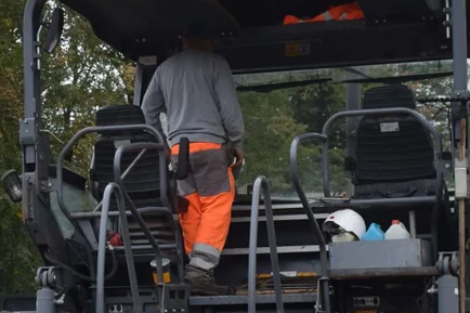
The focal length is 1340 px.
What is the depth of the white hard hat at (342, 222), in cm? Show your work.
Opposite edges: (327, 215), (366, 228)
Actual span ≈ 22.3 cm
Apparent span = sqrt((366 - 327)^2 + (228 - 215)^2) = 41 px
Depth = focal length * actual span / apparent span = 1340 * 22.3 / 41 = 728.8 cm
